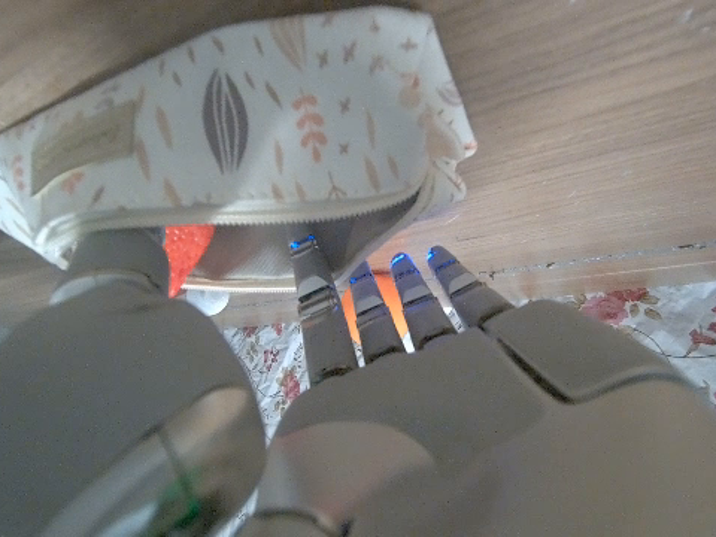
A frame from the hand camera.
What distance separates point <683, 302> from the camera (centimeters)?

46.8 centimeters

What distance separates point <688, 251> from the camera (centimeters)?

30.0 centimeters

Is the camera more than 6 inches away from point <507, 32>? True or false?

false

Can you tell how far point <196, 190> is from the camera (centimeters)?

8.5 centimeters

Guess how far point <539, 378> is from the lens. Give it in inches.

2.5 inches

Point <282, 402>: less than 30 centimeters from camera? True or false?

false

